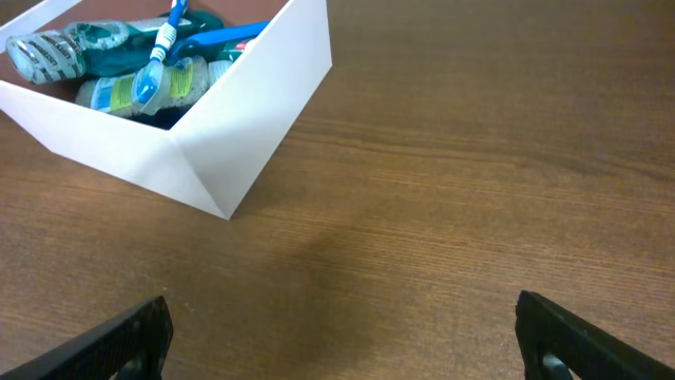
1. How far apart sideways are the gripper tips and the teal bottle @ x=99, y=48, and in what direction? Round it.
Left: 18cm.
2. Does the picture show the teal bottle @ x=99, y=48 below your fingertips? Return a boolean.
False.
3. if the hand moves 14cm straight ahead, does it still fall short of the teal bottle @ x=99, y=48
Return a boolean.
True
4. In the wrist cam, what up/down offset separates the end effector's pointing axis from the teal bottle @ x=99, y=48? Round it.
Up: 6cm.
